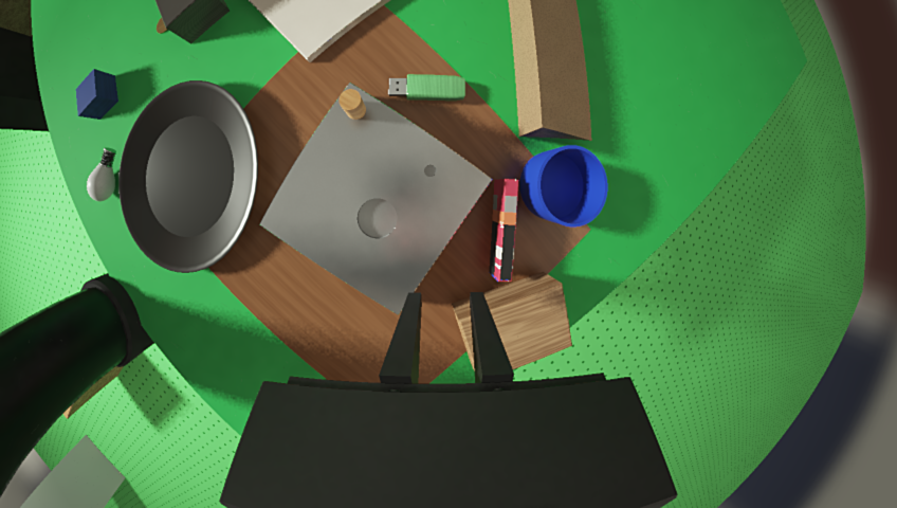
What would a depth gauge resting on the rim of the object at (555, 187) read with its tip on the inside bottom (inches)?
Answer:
1.1
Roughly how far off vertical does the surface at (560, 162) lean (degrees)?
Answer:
90
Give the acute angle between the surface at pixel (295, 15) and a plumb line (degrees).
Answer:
90
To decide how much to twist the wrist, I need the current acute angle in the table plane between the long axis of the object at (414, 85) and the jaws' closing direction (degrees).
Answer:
1
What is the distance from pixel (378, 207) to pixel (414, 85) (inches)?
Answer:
3.4
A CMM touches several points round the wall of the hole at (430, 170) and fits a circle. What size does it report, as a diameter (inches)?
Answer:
0.3
